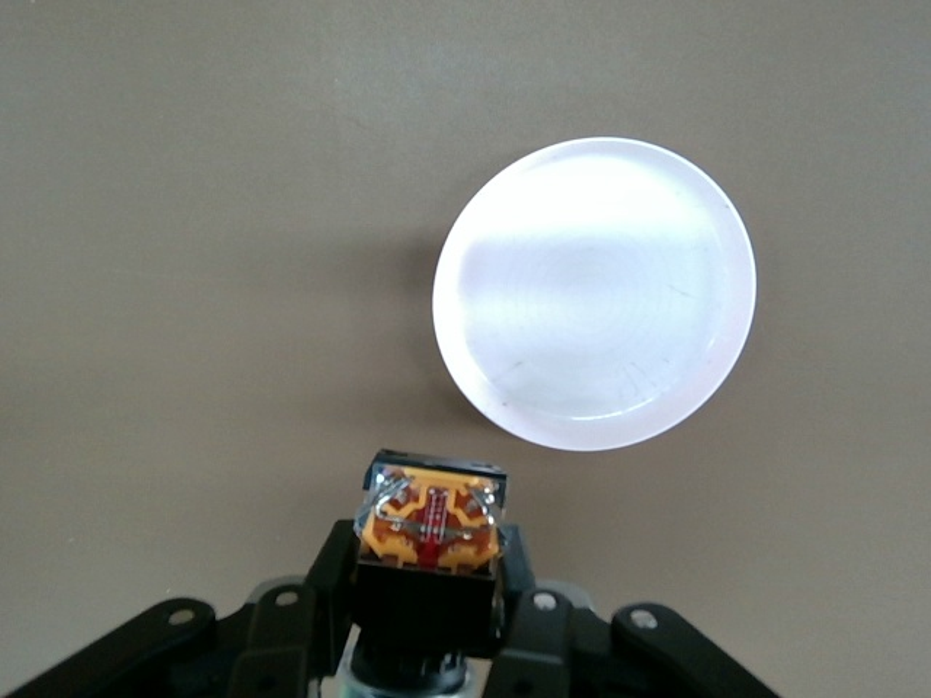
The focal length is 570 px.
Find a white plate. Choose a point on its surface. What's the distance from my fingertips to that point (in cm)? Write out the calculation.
Where the fingertips would meet: at (432, 556), depth ≈ 16.4 cm
White plate: at (597, 282), depth ≈ 33.8 cm
Forward = object depth - fingertip depth = 33.8 - 16.4 = 17.4 cm
Right of the fingertips ≈ 8.8 cm
Down from the fingertips ≈ -10.1 cm
Straight-line distance = sqrt(forward^2 + right^2 + down^2) = sqrt(17.4^2 + 8.8^2 + (-10.1)^2) = 22.0 cm
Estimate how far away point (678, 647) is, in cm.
10.0
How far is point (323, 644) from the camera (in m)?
0.122
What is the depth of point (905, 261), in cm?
33.0
